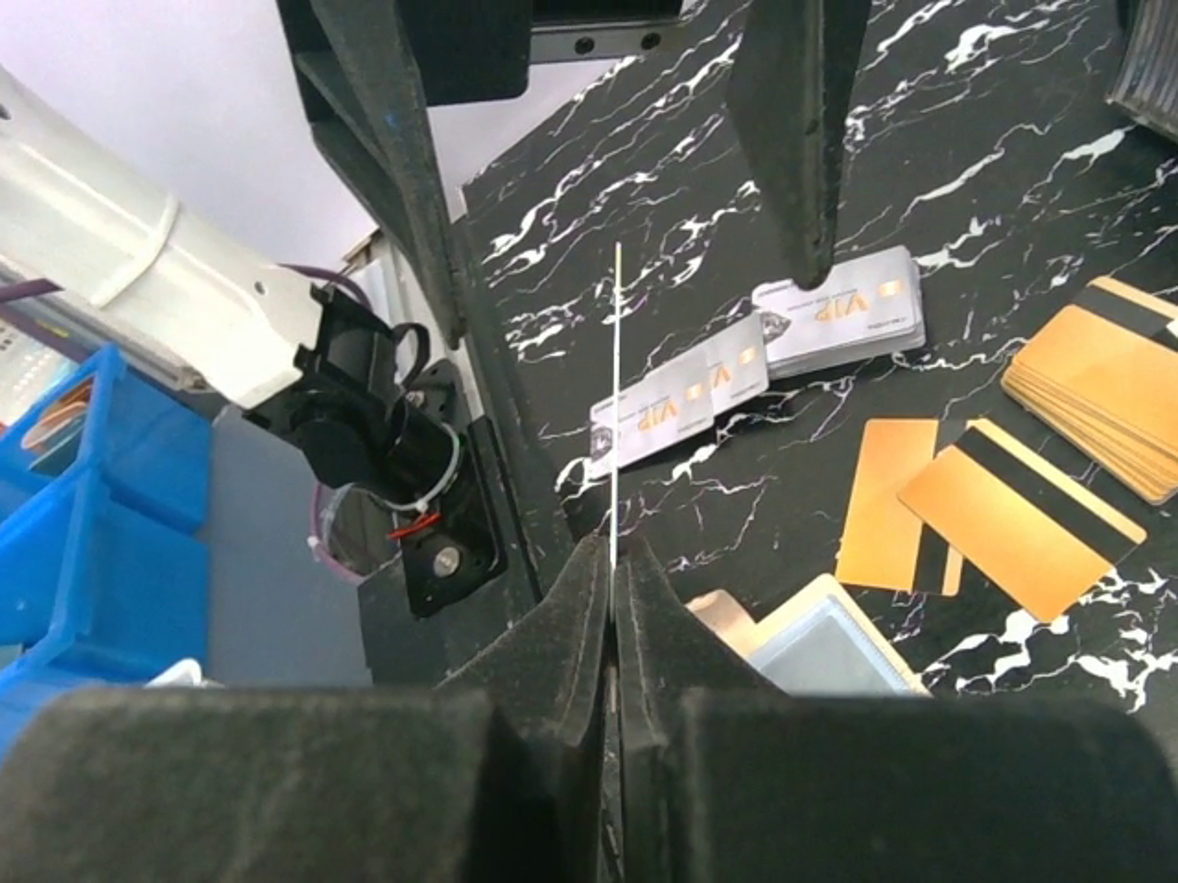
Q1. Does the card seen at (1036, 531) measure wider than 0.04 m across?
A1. Yep

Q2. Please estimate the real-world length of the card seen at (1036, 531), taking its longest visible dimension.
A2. Roughly 0.083 m at its longest.

